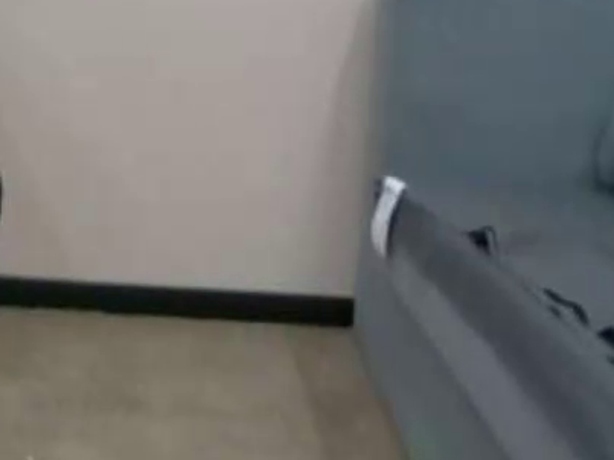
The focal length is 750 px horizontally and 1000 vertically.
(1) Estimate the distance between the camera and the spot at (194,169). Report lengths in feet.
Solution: 4.9ft.
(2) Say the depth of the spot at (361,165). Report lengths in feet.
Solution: 5.0ft.
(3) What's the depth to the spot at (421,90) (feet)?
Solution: 4.4ft.
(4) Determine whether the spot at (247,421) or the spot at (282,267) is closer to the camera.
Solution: The spot at (247,421).
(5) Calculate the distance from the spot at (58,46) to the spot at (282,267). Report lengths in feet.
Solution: 1.8ft.
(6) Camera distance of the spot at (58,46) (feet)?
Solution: 4.6ft.
